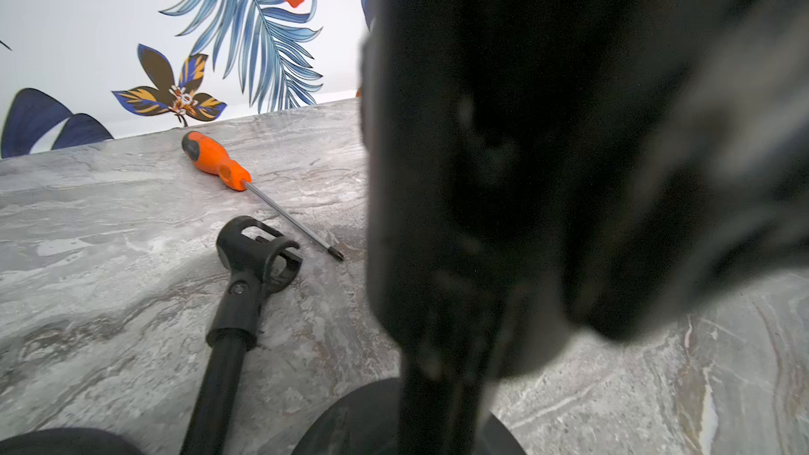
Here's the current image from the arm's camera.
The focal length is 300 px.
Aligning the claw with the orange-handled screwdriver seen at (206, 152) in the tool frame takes 198 mm left and 35 mm up.
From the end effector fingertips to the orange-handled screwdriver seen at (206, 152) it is 324 mm.
